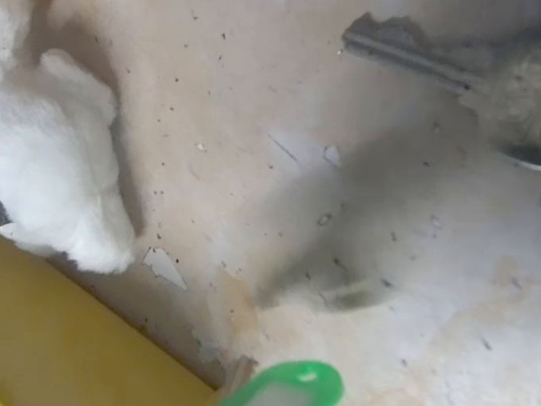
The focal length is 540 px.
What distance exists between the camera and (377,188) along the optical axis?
0.439 ft

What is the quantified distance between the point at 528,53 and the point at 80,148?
0.115 metres

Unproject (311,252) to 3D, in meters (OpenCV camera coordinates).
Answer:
(0.010, 0.012, 0.149)

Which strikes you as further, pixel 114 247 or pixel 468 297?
pixel 114 247

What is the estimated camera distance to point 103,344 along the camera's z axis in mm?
185

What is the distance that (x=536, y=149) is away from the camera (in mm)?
113

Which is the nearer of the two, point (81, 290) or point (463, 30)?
point (463, 30)

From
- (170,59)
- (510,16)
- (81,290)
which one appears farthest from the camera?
(81,290)

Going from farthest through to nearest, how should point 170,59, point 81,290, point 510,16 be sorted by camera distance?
point 81,290 → point 170,59 → point 510,16

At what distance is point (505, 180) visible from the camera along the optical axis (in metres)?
0.119

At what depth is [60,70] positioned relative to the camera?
0.159 metres

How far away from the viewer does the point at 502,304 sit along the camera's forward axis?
0.126 meters

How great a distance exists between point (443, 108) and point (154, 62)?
85 mm

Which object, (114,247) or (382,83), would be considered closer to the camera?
(382,83)

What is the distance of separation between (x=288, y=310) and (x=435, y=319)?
40 millimetres

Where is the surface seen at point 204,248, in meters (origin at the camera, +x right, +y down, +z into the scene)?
(-0.022, 0.013, 0.171)

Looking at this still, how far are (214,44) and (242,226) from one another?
0.162 feet

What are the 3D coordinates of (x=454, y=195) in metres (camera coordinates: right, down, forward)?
(0.038, -0.002, 0.125)

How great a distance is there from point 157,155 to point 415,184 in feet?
0.267

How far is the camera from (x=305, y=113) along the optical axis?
139mm

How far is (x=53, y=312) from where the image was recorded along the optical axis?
19.2 centimetres

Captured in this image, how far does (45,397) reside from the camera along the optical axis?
15.8 cm

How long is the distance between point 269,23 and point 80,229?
0.082 metres
